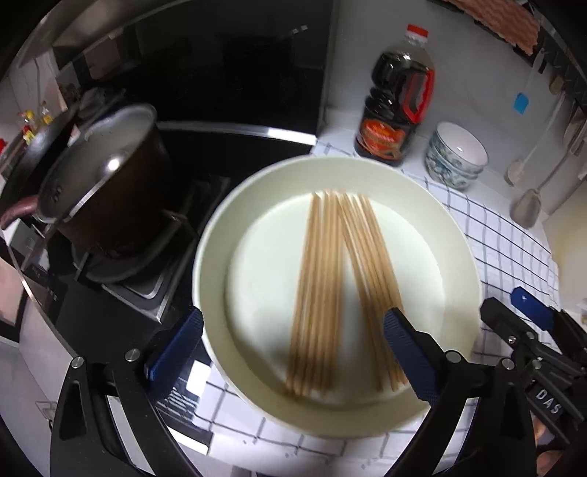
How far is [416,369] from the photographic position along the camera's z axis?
0.07 metres

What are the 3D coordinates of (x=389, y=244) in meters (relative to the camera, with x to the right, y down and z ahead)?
(0.119, -0.001, 0.263)

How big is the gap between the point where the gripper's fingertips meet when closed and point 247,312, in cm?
10.6

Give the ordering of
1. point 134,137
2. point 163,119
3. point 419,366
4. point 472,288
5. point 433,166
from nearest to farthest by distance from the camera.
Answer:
point 419,366 → point 472,288 → point 134,137 → point 433,166 → point 163,119

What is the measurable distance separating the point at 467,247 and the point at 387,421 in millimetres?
200

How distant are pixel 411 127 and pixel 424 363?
0.35m

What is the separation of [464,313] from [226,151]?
435mm

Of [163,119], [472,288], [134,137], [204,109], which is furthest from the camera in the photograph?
[163,119]

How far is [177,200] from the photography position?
251mm

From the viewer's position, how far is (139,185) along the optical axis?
0.18 meters

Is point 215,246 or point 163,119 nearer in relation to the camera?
point 215,246

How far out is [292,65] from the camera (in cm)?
26.8

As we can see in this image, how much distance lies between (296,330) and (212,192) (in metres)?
0.23

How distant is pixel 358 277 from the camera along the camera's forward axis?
239mm

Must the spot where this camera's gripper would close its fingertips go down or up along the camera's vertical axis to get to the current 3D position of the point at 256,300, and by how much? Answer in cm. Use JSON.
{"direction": "down", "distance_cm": 2.2}

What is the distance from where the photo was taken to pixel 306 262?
0.796 feet

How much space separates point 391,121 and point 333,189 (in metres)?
0.15

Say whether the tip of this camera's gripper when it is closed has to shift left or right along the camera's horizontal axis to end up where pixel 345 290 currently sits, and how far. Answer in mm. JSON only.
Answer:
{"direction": "right", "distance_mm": 56}

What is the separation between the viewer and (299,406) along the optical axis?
0.17 meters

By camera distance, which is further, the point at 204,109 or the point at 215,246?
the point at 204,109

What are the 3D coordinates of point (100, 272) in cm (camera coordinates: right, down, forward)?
(-24.8, 3.4, 20.9)

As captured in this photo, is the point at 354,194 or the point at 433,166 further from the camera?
the point at 433,166

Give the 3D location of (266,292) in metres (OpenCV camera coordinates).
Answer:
(-0.028, 0.048, 0.230)

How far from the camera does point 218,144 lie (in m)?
0.38

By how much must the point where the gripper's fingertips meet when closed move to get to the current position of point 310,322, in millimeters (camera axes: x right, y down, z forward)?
(17, 41, 84)

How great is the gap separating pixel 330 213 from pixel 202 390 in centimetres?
25.4

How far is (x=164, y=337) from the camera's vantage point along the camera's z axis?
75mm
